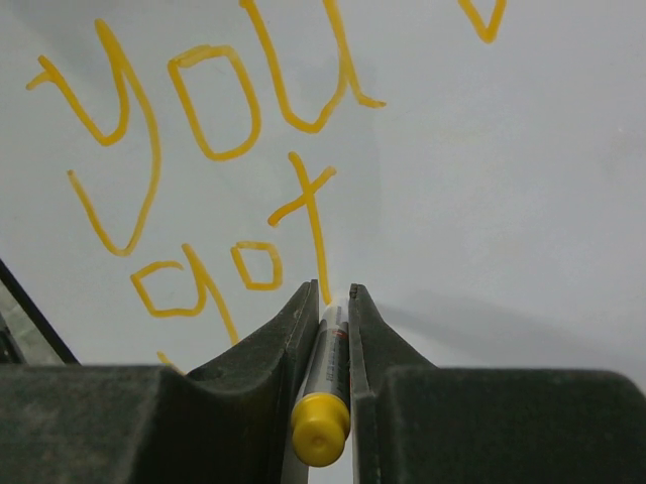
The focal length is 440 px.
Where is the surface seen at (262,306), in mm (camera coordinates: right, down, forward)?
(-27, 29, 199)

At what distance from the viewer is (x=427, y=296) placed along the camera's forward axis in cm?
19.2

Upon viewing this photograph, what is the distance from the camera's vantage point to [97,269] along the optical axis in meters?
0.197

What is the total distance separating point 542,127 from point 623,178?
0.042m

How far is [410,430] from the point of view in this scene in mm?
31

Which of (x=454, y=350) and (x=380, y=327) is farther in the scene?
(x=454, y=350)

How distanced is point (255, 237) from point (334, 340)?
85 millimetres

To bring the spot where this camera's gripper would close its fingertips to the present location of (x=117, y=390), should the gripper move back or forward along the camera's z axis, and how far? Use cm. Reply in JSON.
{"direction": "back", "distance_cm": 11.5}

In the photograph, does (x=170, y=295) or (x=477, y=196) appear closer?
(x=477, y=196)

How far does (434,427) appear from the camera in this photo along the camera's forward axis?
3.1cm

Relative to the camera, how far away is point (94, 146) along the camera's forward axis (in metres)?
0.179

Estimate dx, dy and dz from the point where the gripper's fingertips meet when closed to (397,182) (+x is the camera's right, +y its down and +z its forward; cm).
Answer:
(2.6, -4.2, 2.8)

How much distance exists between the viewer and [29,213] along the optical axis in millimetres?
190

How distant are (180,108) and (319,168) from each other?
0.059m

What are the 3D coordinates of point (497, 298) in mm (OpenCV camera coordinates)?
(77, 25, 190)

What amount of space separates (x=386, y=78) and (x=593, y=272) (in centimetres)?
12.2

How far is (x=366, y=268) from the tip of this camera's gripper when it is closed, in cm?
4.4

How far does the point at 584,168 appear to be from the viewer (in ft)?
0.557

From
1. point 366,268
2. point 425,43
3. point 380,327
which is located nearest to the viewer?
point 380,327

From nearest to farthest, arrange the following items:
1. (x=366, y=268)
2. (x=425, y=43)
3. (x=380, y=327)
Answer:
(x=380, y=327), (x=425, y=43), (x=366, y=268)

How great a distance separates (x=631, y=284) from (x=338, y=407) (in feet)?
0.567

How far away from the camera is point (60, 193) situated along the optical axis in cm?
18.6

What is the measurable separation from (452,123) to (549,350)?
0.115 metres

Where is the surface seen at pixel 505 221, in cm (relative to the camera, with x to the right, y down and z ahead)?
(7.7, -0.9, 17.9)

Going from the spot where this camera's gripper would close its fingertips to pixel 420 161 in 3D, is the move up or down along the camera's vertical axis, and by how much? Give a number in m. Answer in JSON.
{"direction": "up", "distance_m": 0.050}

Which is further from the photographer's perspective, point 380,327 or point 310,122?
point 310,122

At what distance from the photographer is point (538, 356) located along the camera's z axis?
19.8cm
